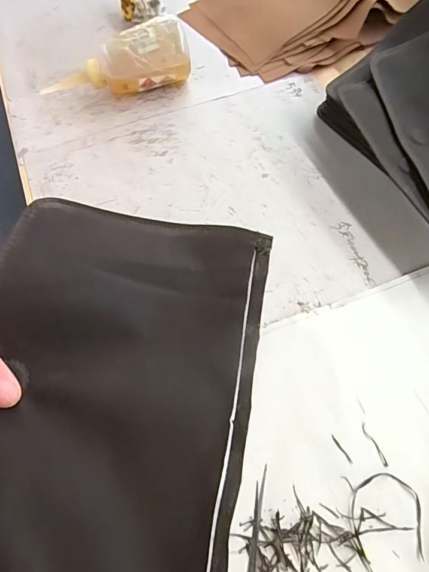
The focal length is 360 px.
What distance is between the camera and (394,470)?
264 millimetres

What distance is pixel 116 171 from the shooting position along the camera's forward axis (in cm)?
40.5

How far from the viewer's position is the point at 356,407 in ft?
0.941

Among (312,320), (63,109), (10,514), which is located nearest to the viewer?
(10,514)

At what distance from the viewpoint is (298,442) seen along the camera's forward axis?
0.275m

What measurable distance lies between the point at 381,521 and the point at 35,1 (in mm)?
796

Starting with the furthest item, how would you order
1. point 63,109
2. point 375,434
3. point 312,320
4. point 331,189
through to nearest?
point 63,109 → point 331,189 → point 312,320 → point 375,434

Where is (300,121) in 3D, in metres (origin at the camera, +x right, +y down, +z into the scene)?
(0.100, -0.191, 0.441)

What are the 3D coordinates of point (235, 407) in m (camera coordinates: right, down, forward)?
(0.010, 0.060, 0.175)

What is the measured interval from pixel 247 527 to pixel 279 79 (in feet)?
1.603

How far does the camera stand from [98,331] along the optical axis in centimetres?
19.7

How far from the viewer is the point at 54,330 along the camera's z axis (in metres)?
0.193

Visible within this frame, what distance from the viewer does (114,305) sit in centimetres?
20.3

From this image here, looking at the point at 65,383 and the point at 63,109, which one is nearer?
the point at 65,383

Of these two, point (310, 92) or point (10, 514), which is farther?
point (310, 92)

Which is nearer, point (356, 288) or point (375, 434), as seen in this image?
point (375, 434)

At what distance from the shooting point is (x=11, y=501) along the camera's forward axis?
0.158 metres

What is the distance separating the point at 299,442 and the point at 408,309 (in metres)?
0.155

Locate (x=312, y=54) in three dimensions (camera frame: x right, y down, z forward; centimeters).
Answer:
(12.4, -29.3, 48.5)

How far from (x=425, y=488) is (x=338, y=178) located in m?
0.310

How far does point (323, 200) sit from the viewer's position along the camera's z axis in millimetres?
384

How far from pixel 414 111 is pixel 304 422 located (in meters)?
0.325

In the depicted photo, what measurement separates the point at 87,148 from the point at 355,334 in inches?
13.67
